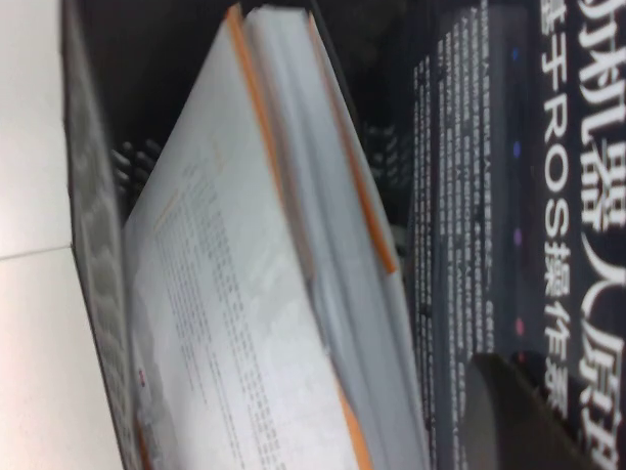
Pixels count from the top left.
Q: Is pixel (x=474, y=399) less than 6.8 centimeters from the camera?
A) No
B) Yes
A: A
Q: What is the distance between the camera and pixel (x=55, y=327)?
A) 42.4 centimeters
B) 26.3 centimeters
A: A
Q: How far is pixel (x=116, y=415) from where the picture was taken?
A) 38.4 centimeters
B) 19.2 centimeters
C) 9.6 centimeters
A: A
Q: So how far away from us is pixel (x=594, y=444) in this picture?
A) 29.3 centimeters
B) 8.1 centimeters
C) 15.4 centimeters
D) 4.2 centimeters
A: B
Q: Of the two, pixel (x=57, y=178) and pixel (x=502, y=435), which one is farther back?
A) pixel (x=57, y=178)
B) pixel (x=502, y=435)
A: A
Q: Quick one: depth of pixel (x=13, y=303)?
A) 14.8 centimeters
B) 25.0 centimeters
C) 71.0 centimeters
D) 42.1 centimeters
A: D
